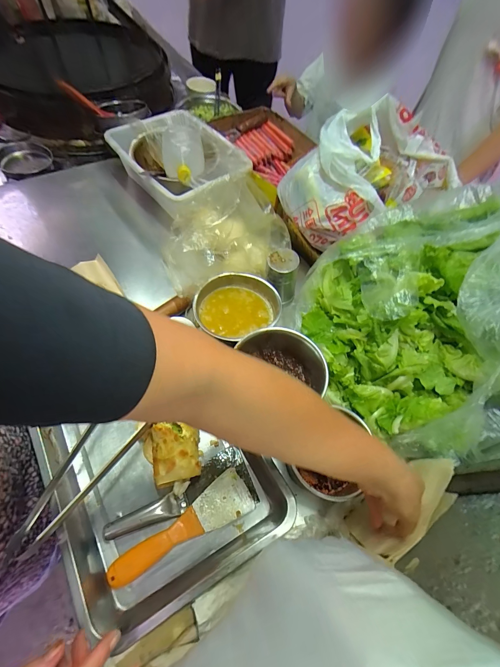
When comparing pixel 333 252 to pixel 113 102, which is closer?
pixel 333 252

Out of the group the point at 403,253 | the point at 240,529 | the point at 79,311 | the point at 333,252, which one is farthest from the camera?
the point at 333,252

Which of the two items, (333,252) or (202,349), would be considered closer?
(202,349)

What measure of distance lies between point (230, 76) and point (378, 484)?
4.462 feet

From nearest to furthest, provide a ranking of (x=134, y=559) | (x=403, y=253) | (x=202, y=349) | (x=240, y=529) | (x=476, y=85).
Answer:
(x=202, y=349)
(x=134, y=559)
(x=240, y=529)
(x=403, y=253)
(x=476, y=85)

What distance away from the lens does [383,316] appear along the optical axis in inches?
18.02

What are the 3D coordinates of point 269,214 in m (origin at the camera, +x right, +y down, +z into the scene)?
(0.040, -0.246, 0.642)

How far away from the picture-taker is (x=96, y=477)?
14.43 inches

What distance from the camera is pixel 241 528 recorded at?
1.314ft

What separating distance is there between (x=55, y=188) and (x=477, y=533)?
0.932 meters

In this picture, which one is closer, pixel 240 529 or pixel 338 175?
pixel 240 529

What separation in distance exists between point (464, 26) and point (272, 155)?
0.444 metres

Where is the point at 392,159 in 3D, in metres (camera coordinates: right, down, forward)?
(0.273, -0.327, 0.595)

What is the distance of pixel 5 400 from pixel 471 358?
57.1 centimetres

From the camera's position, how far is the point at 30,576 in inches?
19.68

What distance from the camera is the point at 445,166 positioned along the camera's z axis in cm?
56.5

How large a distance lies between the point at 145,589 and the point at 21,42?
1226 mm

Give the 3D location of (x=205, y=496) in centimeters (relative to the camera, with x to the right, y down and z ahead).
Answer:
(-6.8, 24.9, 41.3)

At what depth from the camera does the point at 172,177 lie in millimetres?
665

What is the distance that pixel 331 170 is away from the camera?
533 millimetres

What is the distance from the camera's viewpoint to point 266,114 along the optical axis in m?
0.808

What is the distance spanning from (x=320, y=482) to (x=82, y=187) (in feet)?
2.635

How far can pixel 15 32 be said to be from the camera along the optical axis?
2.473ft
